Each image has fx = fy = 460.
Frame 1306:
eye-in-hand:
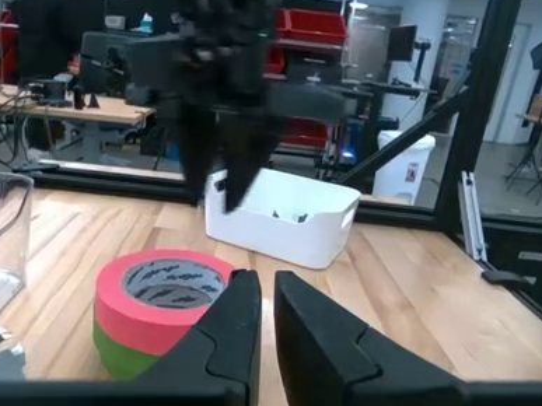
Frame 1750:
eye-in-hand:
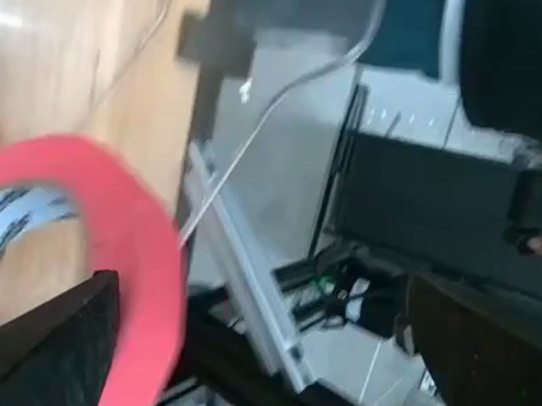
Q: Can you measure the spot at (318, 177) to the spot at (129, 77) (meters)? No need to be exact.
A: 1.94m or so.
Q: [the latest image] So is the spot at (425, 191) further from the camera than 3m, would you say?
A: no
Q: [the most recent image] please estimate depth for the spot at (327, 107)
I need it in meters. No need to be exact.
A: Looks like 2.01m.
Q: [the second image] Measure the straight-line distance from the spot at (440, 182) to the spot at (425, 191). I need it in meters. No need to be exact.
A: roughly 0.08m
